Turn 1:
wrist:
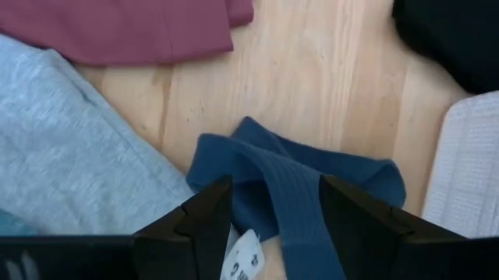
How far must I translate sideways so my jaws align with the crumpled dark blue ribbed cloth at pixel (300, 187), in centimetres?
Right 2.0 centimeters.
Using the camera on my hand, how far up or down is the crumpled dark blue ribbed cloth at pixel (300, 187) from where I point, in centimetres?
Down 2.5 centimeters.
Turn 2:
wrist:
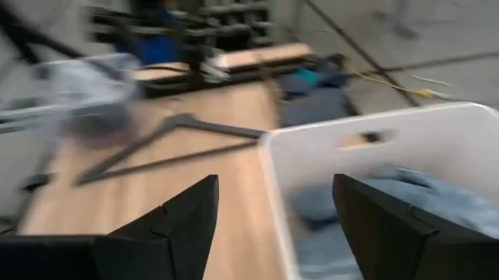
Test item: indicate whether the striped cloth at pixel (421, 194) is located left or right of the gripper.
Right.
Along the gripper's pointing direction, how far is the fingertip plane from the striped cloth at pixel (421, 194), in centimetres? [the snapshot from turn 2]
19.6 centimeters.
